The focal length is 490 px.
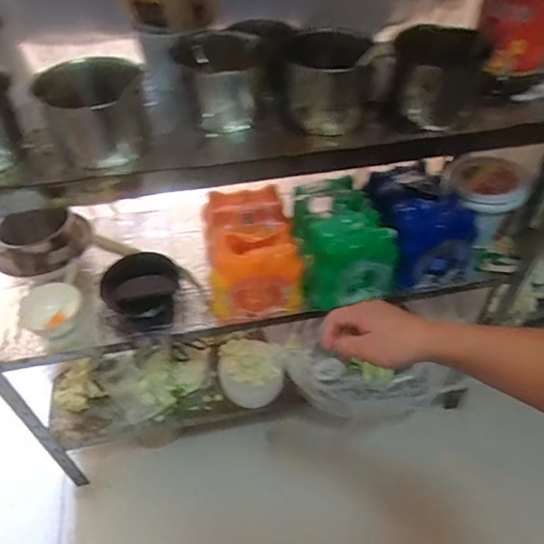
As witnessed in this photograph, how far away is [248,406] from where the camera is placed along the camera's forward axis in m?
1.238

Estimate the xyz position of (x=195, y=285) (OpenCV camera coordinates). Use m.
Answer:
(-0.167, 0.028, 1.059)

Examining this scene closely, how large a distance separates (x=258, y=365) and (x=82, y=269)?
1.600ft

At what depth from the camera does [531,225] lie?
1148 millimetres

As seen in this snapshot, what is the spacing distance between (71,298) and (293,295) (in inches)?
17.35

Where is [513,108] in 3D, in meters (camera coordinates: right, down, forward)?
(0.409, -0.277, 0.825)

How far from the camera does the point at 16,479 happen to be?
1.404m

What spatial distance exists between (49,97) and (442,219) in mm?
738

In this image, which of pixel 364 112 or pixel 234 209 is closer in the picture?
pixel 364 112

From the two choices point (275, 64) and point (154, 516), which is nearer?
point (275, 64)

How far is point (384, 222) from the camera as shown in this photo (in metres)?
0.947

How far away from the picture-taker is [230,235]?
92.0cm

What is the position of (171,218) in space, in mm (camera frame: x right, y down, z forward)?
(-259, -138, 1256)

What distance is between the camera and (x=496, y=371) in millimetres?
476

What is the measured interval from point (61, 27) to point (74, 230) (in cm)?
40.4

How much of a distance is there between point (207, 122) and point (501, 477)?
1172mm

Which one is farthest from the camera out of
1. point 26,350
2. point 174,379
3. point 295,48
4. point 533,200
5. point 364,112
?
point 174,379

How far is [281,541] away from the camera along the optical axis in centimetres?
131.8

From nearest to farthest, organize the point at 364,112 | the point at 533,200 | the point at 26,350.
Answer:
the point at 364,112
the point at 26,350
the point at 533,200

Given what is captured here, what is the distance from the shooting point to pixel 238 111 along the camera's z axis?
2.511 ft

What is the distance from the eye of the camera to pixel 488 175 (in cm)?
107.4

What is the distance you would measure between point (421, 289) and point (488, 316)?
1.577 ft

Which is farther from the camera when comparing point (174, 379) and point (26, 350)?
point (174, 379)
